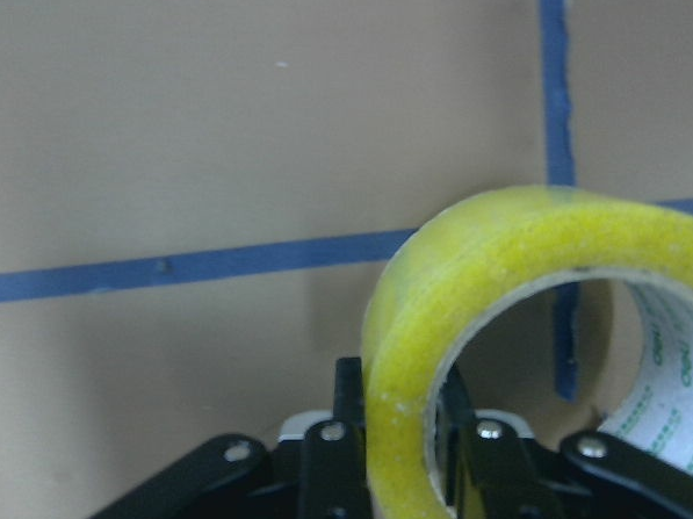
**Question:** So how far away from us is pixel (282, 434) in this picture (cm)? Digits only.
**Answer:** 11.8

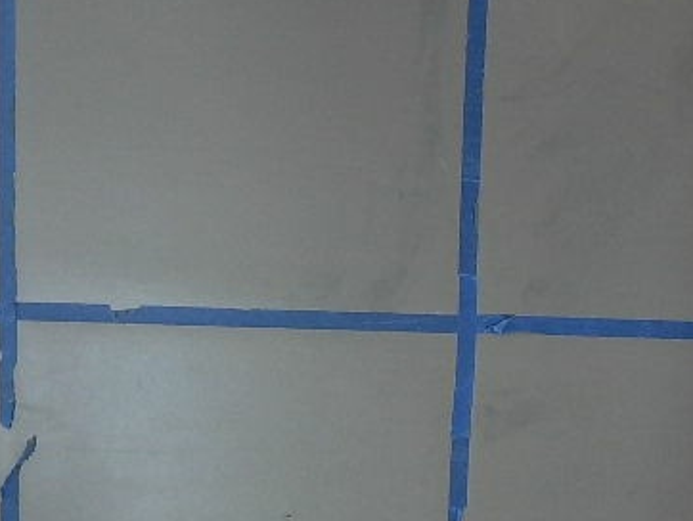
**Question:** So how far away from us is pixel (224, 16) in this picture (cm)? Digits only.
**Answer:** 46.4

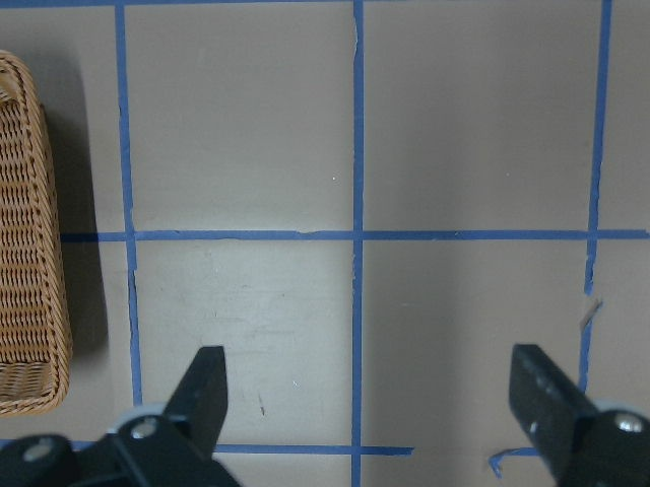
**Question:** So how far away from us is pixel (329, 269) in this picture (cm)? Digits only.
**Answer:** 49.3

